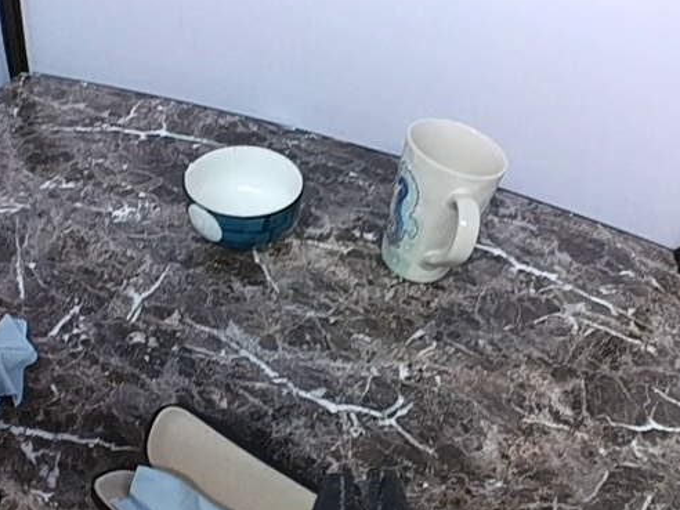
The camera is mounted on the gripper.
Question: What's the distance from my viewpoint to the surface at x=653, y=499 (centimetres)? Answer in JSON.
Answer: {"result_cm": 31.9}

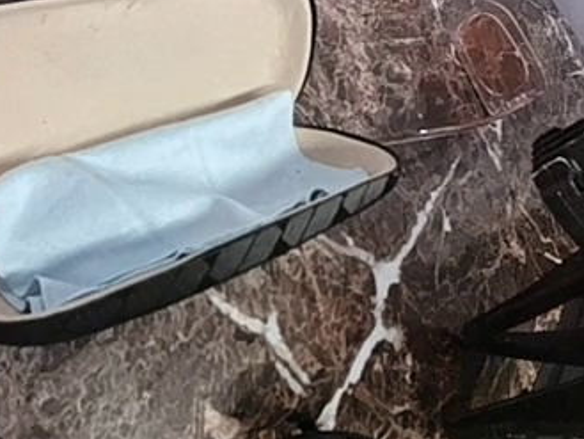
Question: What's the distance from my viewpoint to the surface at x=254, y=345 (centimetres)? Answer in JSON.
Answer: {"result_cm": 21.2}

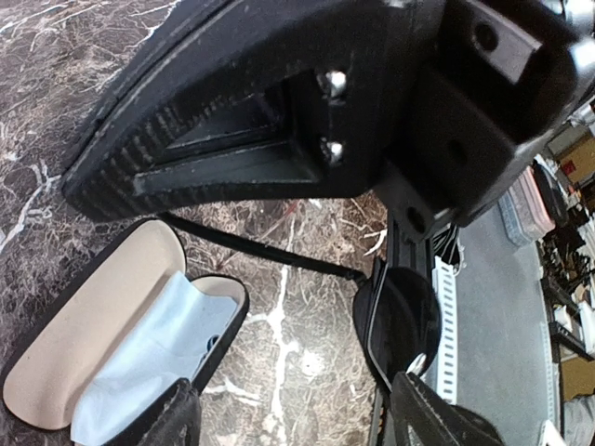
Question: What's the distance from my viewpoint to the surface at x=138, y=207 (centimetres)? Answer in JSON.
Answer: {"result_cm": 7.1}

